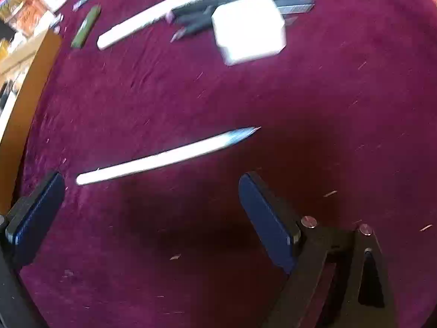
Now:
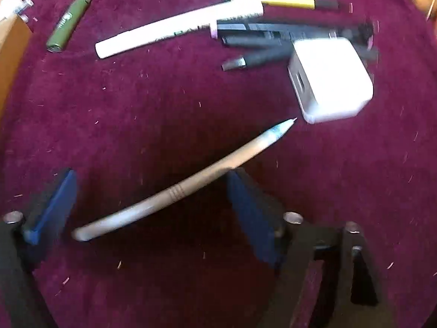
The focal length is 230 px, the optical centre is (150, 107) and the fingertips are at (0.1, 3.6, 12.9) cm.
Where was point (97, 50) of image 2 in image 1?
[98, 42]
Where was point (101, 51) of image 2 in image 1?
[100, 43]
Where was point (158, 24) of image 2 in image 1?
[138, 15]
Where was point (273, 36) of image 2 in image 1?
[212, 9]
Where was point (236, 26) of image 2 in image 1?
[184, 7]
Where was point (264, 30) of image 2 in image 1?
[207, 6]
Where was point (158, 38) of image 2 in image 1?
[137, 27]
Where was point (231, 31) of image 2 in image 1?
[183, 11]
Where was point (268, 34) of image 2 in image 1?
[208, 8]
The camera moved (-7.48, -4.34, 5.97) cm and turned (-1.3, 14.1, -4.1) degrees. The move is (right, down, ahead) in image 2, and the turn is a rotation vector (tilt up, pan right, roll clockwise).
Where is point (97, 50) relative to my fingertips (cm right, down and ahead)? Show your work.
Same point in image 1: (98, 42)
Lens distortion: small
Corrected for the turn = (98, 42) rotated by (1.3, -14.1, 4.1) degrees = (39, 24)
Parallax in x = 39 - 97 = -58 px
Pixels from centre = 39 - 150 = -111 px
Depth = (focal length * move right - pixels from centre * move ahead) / parallax = (230 * (-7.48) - (-111) * 5.97) / (-58) = (-1720.4 - (-662.67)) / (-58) = -1057.73 / (-58) = 18.2 cm
Right of the camera: about -4.4 cm
Down from the camera: about -4.7 cm
Offset = (right, down, depth) - fingertips = (-4.4, -4.7, 18.2) - (0.1, 3.6, 12.9) = (-4.5, -8.3, 5.3) cm
Would closing now pinch that exact spot? no
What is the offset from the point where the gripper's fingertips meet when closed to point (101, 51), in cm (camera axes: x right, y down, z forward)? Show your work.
Same point in image 1: (100, 43)
Lens distortion: small
Corrected for the turn = (100, 43) rotated by (1.3, -14.1, 4.1) degrees = (41, 25)
Parallax in x = 41 - 101 = -60 px
Pixels from centre = 41 - 150 = -109 px
Depth = (focal length * move right - pixels from centre * move ahead) / parallax = (230 * (-7.48) - (-109) * 5.97) / (-60) = (-1720.4 - (-650.73)) / (-60) = -1069.67 / (-60) = 17.8 cm
Right of the camera: about -3.9 cm
Down from the camera: about -4.5 cm
Offset = (right, down, depth) - fingertips = (-3.9, -4.5, 17.8) - (0.1, 3.6, 12.9) = (-4.0, -8.1, 4.9) cm
Would closing now pinch that exact spot? no
